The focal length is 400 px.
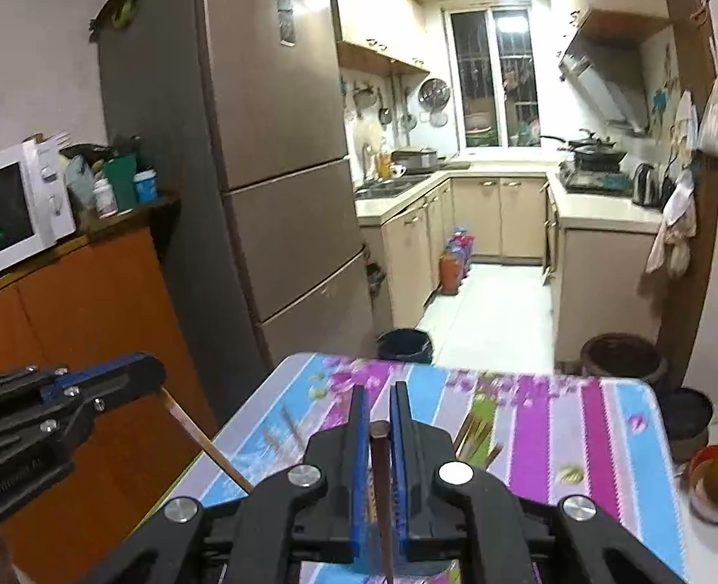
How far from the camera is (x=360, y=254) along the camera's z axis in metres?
1.46

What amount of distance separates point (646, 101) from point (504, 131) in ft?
5.80

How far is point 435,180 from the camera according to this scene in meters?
2.70

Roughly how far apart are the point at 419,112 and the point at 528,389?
317.3 cm

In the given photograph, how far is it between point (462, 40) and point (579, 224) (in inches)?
98.20

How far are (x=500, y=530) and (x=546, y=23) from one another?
3.76 m

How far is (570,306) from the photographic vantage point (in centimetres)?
160.8

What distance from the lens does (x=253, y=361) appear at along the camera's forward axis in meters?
1.11

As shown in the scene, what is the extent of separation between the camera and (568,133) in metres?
2.85

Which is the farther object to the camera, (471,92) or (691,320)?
(471,92)

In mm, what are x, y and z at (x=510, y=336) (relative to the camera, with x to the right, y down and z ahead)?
(882, 260, 2187)

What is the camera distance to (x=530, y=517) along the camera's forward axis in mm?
67

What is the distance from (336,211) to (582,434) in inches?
39.37

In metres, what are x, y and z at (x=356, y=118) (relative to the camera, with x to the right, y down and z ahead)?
(-0.032, -1.258, 2.688)

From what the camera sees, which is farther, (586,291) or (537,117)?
(537,117)

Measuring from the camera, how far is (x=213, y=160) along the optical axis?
2.905 feet

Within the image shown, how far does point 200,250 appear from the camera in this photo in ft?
3.38

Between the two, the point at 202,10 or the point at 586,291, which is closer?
the point at 202,10

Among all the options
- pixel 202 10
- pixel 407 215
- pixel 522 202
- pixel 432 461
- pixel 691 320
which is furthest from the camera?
pixel 522 202

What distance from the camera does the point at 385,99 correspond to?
3130 millimetres

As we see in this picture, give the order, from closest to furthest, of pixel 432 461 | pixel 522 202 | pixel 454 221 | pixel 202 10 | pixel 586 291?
pixel 432 461 < pixel 202 10 < pixel 586 291 < pixel 522 202 < pixel 454 221

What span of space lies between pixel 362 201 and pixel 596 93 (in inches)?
66.29

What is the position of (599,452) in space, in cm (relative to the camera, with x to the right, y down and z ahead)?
(37.3, 24.9, 49.9)
